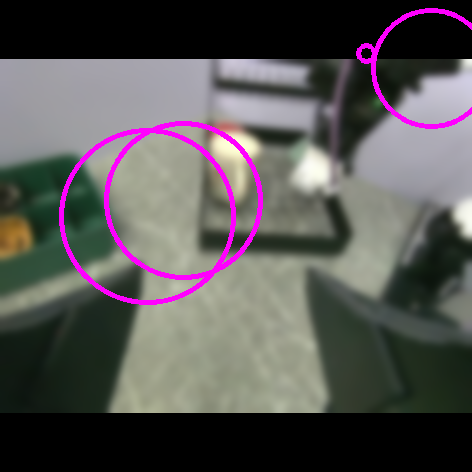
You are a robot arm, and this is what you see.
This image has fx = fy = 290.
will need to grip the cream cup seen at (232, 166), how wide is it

Approximately 9.8 cm

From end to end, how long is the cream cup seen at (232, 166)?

Approximately 14.6 cm

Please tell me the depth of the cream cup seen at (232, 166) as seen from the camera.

Approximately 55.1 cm

